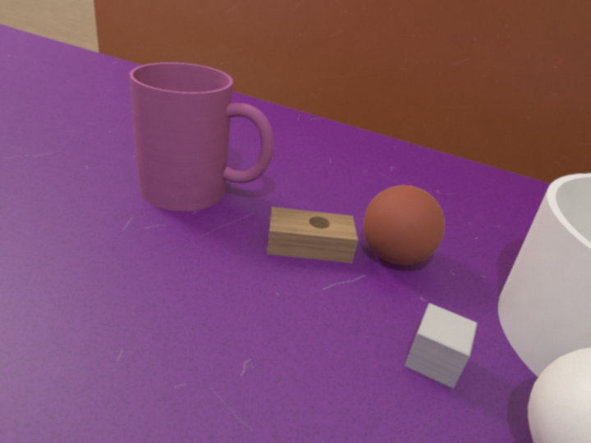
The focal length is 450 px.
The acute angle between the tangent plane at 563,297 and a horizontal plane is 88°.
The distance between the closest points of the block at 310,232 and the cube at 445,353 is 0.073 m.
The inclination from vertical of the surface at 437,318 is 90°.
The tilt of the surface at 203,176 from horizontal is 89°.
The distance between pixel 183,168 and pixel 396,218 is 0.156 m.
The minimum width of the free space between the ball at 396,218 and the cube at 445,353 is 0.050 m.
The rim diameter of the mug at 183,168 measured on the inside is 0.068 m.
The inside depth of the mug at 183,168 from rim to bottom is 0.089 m.
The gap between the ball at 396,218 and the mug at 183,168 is 0.083 m.
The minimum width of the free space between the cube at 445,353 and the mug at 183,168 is 0.161 m.
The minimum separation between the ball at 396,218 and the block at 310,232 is 0.006 m.
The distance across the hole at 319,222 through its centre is 0.016 m.
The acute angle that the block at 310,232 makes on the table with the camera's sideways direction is 0°.
